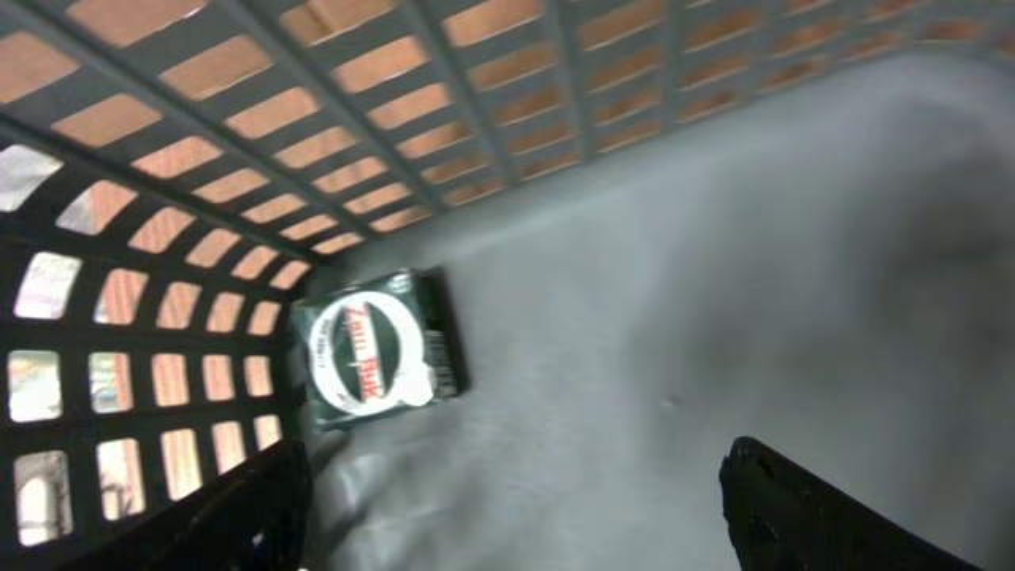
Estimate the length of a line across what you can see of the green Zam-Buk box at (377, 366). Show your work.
True size ≈ 6.1 cm
Edge pixels: (356, 286), (390, 415)
Size in pixels = √((390 - 356)² + (415 - 286)²) = 133 px
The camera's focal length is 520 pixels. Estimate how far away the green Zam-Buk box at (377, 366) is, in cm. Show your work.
Depth = focal length × true size / size in pixels = 520 × 6.1 / 133 = 23.8 cm
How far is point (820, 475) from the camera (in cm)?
20.7
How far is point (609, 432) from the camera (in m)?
0.228
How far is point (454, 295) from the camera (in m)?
0.252
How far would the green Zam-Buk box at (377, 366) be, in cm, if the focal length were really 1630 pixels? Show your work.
Depth = focal length × true size / size in pixels = 1630 × 6.1 / 133 = 74.8 cm
